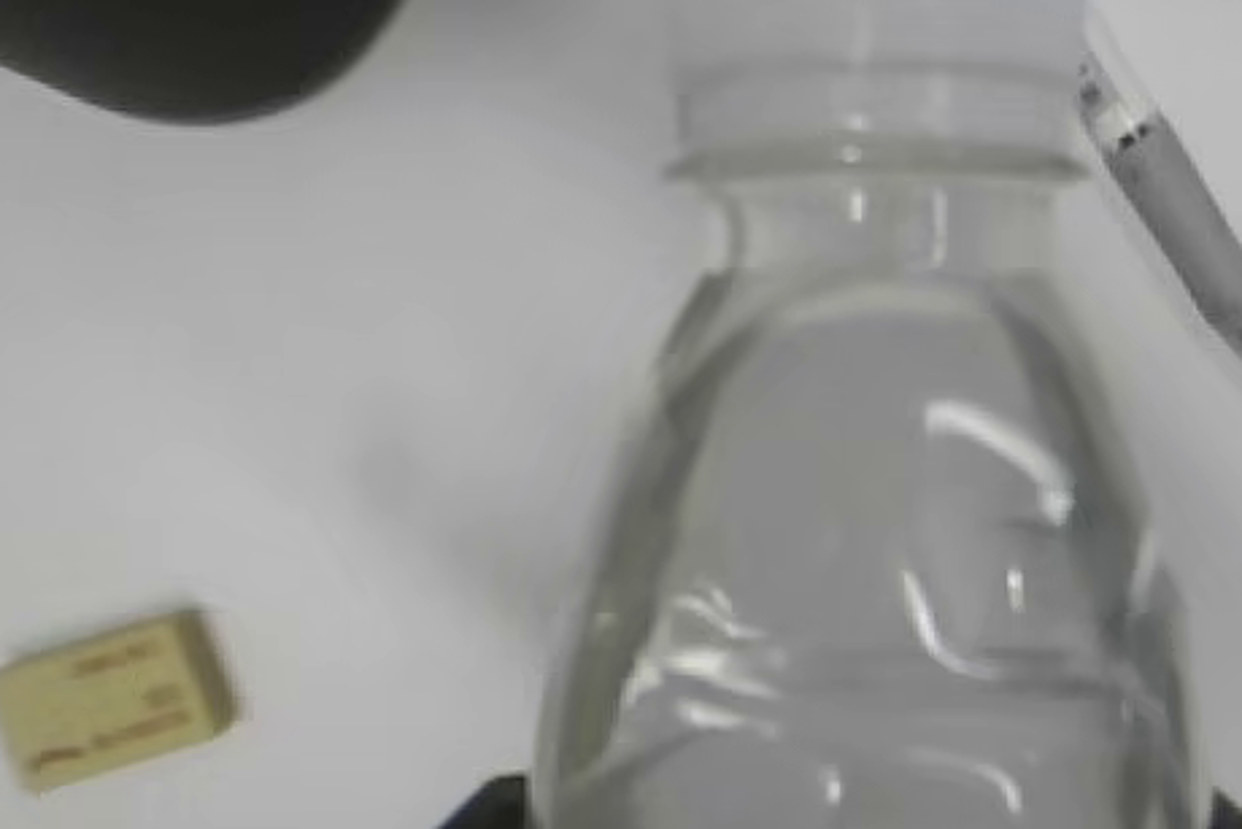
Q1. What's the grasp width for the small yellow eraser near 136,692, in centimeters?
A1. approximately 2.1 centimeters

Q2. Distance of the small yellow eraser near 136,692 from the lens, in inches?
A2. approximately 8.5 inches

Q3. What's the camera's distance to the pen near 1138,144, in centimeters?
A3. approximately 22.4 centimeters

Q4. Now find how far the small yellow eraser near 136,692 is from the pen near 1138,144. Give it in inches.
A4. approximately 7.4 inches

